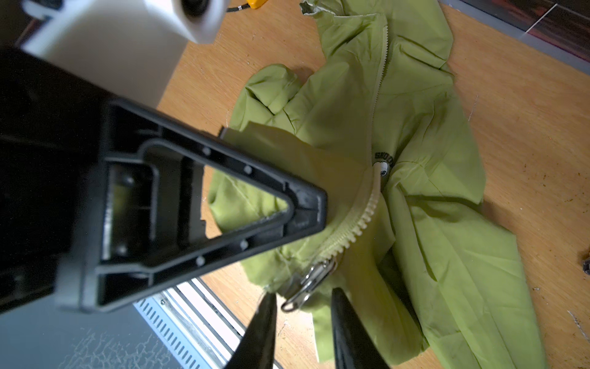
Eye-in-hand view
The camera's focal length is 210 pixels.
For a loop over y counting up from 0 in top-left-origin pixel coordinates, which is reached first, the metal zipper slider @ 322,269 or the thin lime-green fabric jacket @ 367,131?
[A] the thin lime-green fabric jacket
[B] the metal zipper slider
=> [A] the thin lime-green fabric jacket
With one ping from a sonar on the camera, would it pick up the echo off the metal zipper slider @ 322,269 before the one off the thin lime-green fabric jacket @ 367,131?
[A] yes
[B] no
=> [A] yes
